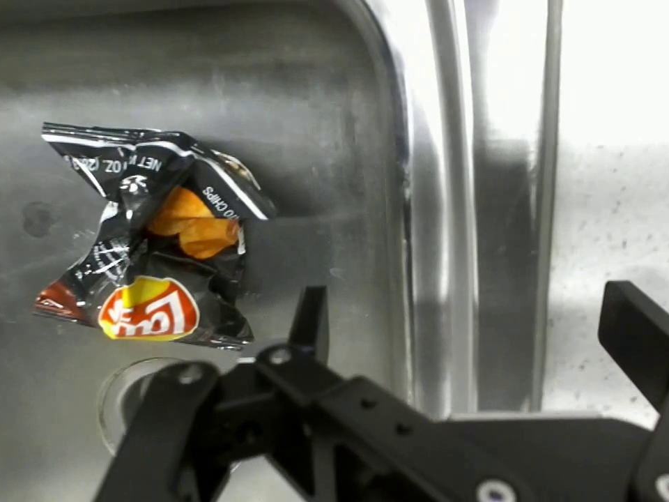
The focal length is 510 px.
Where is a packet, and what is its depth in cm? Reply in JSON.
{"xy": [151, 286], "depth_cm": 27.7}
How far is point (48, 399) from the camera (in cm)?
37.8
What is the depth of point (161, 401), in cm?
9.9
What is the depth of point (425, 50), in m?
0.166
